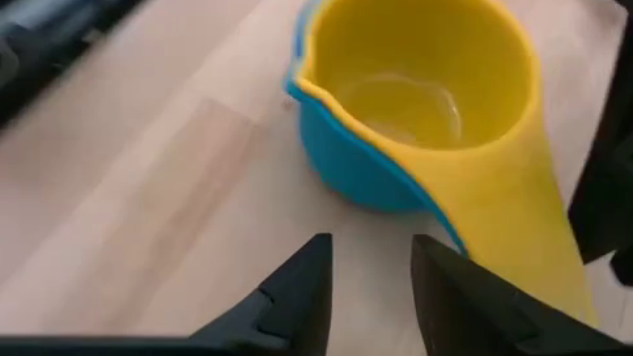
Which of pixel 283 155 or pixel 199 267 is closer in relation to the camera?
pixel 199 267

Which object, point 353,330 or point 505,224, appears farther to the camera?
point 353,330

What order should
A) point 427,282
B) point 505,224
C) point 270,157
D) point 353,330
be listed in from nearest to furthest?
point 427,282 → point 505,224 → point 353,330 → point 270,157

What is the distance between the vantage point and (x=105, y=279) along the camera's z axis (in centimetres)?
15.4

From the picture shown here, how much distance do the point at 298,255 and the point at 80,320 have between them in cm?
10.2

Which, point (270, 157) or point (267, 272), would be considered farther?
point (270, 157)

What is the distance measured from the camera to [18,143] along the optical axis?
175mm

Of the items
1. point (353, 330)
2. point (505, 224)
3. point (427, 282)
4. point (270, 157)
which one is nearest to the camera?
point (427, 282)

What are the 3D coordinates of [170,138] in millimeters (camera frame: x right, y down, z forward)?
(-62, -17, 183)

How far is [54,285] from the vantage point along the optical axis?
0.15 m

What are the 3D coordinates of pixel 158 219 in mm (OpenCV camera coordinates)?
(-61, 16, 166)

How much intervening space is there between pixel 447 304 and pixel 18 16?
0.663 feet

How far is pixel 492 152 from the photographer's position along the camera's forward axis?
127 millimetres

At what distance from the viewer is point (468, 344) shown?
0.07m

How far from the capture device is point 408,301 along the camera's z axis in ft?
0.53

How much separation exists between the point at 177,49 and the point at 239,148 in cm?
6.3

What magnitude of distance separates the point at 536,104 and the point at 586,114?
0.10 meters

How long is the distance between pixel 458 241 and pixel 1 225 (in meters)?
0.16

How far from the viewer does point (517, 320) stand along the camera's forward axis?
0.06 m

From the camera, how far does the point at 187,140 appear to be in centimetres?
18.3

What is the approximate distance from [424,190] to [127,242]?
11.1 cm

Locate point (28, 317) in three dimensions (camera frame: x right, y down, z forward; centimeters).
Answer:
(-9.8, 4.8, 14.6)

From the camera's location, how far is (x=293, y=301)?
6.9 cm
